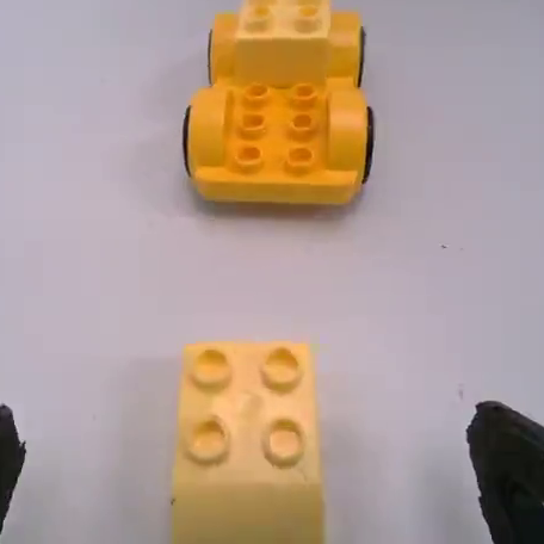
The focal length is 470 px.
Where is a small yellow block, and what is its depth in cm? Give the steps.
Position in the image: (246, 496)
Opposite edges: (177, 442), (319, 442)
Size in the image = 319 - 177 = 142 px
Actual size: about 3.0 cm
Distance from the camera = focal length * actual size / size in the image = 470 * 3.0 / 142 = 9.9 cm
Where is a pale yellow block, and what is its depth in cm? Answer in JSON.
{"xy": [282, 43], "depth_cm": 15.7}
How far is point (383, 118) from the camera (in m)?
0.189
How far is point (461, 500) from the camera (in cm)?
11.1
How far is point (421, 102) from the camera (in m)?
0.194
